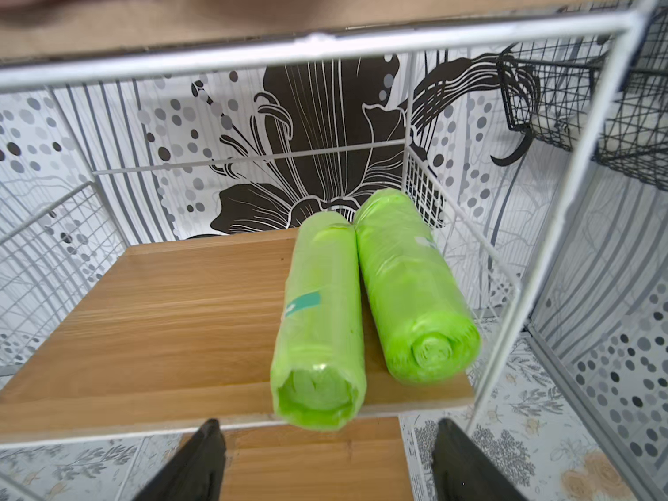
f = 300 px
Give me the side offset to the labelled green roll at (428, 332), measured from the fingertips.
=> 4.7 cm right
What is the distance between the camera and the labelled green roll at (428, 332)?
=> about 14.2 cm
